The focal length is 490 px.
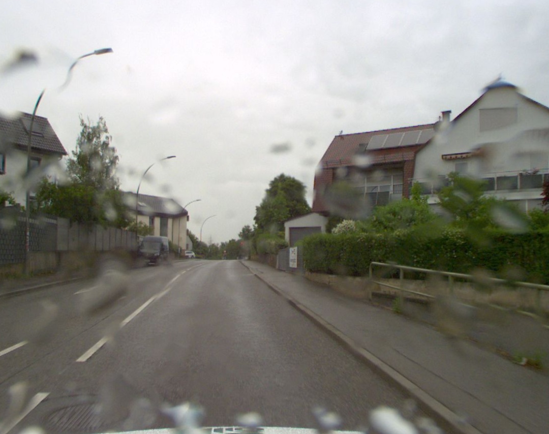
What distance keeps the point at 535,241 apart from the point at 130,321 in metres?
9.49

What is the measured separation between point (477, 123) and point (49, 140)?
92.2 ft

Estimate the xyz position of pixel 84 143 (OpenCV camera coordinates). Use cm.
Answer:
(-2103, -792, 5226)

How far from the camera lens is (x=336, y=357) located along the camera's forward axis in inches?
266

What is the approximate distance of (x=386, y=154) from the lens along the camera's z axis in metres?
36.8

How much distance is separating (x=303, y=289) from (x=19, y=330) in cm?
948

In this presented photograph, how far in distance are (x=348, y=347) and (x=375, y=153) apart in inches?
1238

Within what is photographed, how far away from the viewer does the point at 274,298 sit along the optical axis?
48.4ft

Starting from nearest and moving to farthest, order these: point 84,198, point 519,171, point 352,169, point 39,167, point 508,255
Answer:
1. point 508,255
2. point 84,198
3. point 519,171
4. point 39,167
5. point 352,169

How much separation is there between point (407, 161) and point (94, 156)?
3031cm

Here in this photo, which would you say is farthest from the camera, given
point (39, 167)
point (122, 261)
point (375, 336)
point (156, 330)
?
point (122, 261)

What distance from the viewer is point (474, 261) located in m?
12.9

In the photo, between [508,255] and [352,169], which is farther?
[352,169]

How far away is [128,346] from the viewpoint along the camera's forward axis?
7.30 metres

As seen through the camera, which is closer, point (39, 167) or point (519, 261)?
point (519, 261)

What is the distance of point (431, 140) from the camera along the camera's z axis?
3229 cm

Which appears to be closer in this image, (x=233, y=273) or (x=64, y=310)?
(x=64, y=310)

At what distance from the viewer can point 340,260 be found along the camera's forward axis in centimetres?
1659

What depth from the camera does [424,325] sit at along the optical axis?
8995mm

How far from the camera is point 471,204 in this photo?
25517 millimetres

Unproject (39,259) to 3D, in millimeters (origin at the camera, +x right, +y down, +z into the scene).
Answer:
(-11083, 1992, 21892)

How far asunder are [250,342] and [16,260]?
16.1 metres

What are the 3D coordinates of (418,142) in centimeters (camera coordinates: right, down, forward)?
(983, -511, 3634)
